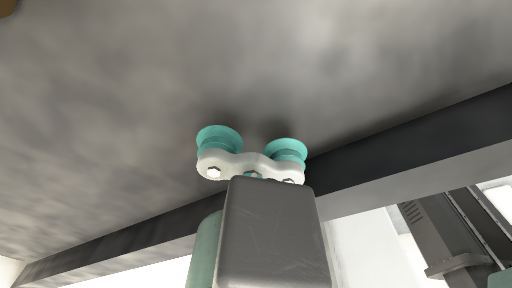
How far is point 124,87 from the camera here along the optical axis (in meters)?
0.15

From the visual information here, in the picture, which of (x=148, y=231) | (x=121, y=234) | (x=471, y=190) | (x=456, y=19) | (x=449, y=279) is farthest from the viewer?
(x=471, y=190)

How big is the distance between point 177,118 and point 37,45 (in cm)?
8.9

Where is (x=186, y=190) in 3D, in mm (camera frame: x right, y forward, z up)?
(-75, 230, -50)

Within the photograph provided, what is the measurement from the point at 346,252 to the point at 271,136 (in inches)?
71.99

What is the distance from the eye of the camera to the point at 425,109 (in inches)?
6.06

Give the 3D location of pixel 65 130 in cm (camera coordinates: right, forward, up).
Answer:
(-15.6, 17.5, 1.1)

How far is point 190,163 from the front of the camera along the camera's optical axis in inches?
7.87

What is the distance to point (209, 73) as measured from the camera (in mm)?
139

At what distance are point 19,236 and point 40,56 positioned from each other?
353mm

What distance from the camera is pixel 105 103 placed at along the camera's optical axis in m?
0.16

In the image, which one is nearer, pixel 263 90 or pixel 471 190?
pixel 263 90

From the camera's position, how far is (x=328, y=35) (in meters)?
0.12

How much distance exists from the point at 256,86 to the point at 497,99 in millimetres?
155

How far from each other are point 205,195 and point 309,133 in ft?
0.44

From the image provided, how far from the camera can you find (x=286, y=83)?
142 millimetres

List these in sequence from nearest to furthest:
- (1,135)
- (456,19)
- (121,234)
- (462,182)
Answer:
(456,19) → (462,182) → (1,135) → (121,234)

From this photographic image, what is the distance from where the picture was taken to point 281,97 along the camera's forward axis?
15.0 cm

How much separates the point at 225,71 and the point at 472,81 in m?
0.16

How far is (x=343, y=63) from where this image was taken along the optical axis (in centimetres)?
13.2

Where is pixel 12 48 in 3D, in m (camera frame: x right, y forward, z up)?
(-0.149, 0.130, 0.058)

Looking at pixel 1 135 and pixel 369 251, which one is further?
pixel 369 251

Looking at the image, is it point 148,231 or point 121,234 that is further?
point 121,234
